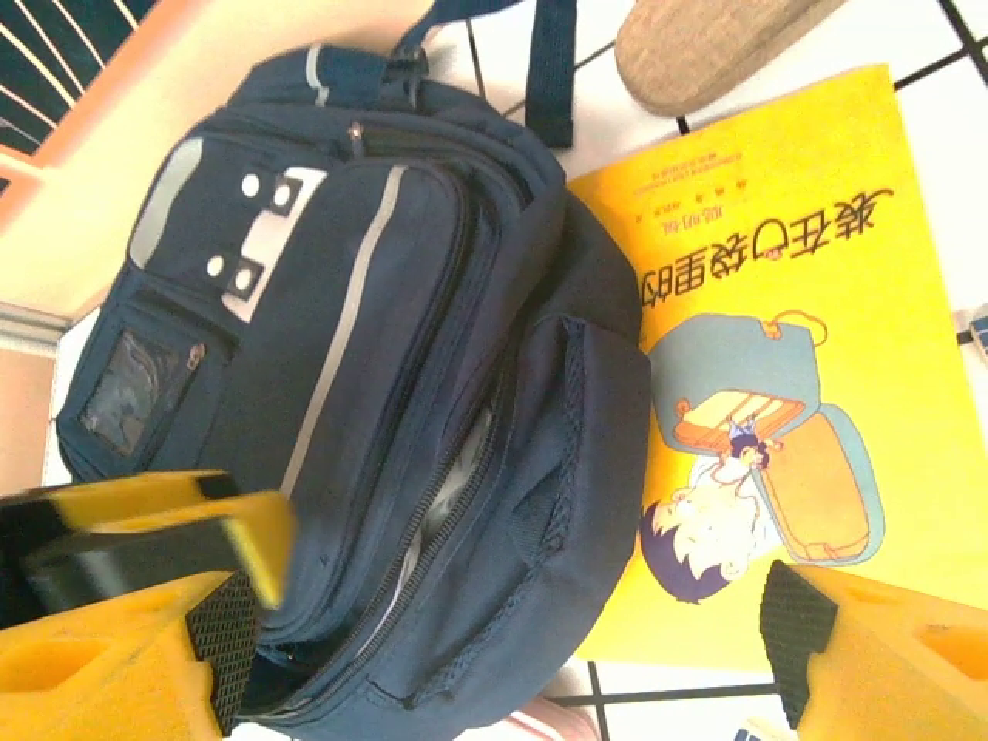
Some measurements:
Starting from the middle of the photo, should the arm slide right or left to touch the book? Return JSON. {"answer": "right"}
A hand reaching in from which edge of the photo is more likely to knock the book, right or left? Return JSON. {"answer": "right"}
